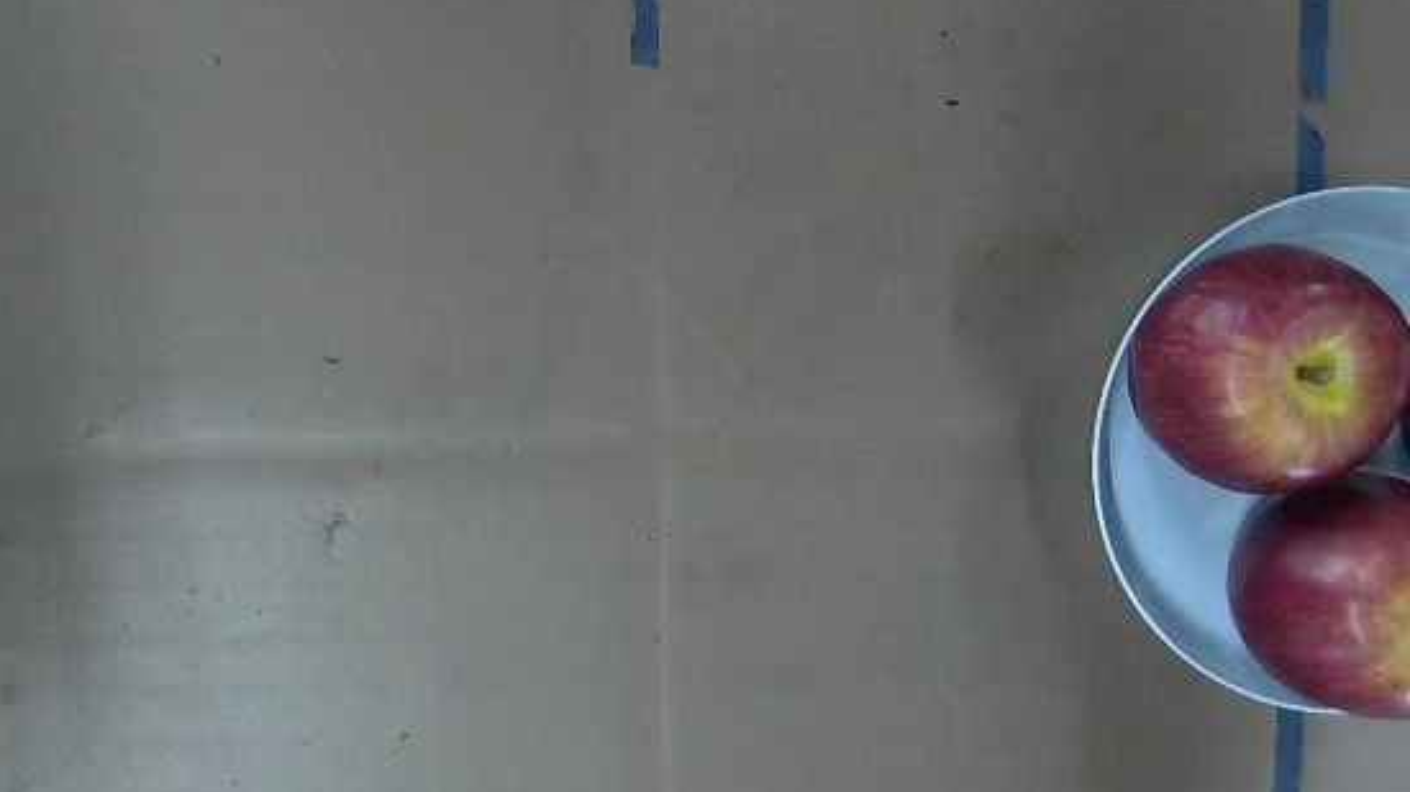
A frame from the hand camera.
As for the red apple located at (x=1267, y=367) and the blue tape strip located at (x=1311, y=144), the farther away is the blue tape strip.
